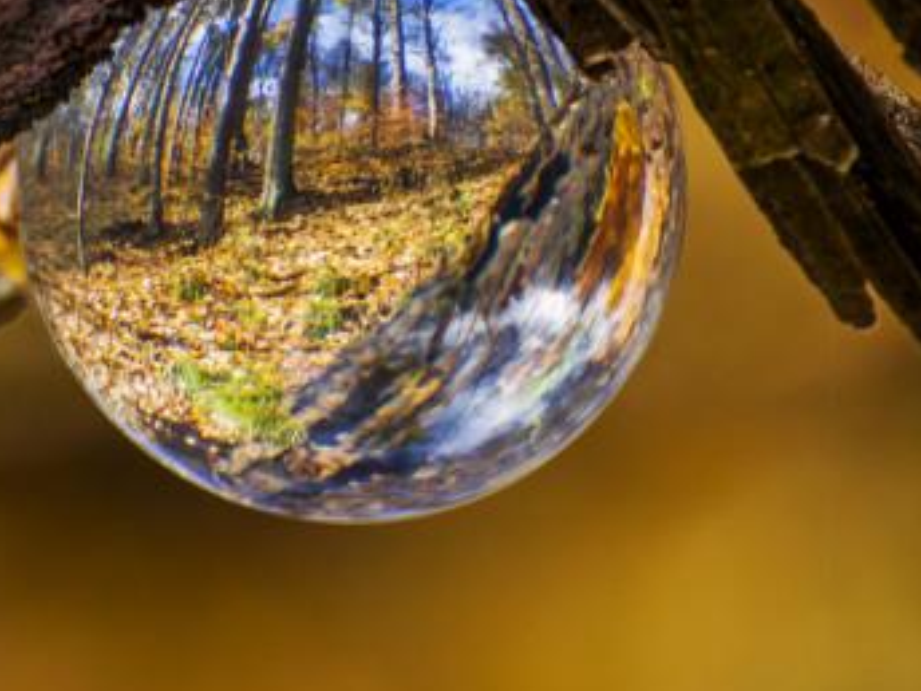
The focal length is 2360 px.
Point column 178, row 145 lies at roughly 28.6 cm from the camera.
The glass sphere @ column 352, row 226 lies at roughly 28.5 cm from the camera.
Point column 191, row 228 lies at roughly 28.8 cm from the camera.
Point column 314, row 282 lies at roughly 28.8 cm from the camera.
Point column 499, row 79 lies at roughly 28.1 cm from the camera.
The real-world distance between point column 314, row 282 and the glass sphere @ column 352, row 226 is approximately 0.9 cm.
